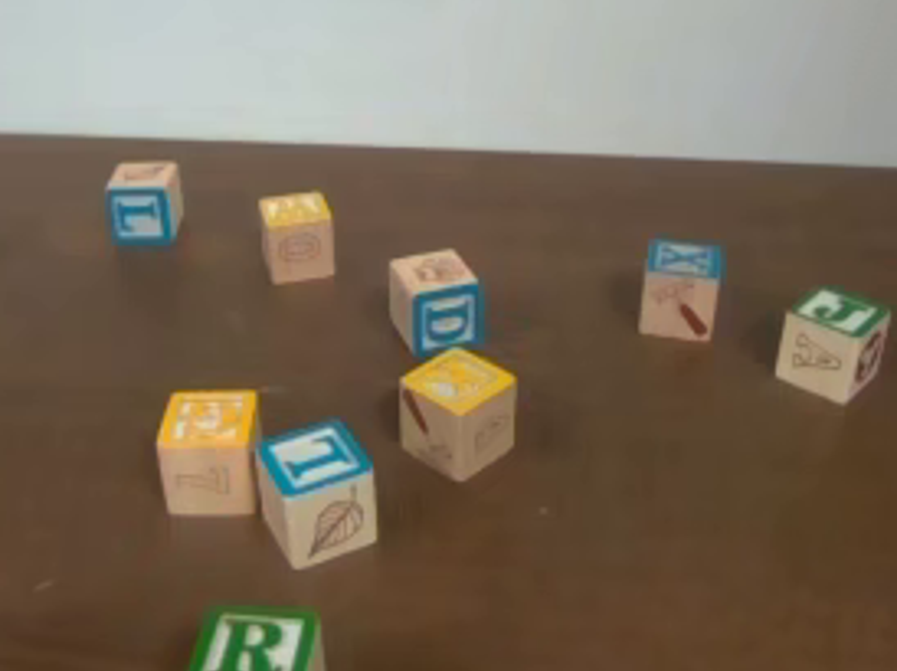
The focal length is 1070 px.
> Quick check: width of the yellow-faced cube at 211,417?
Around 3.1 cm.
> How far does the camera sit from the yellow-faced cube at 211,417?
Around 35.9 cm.
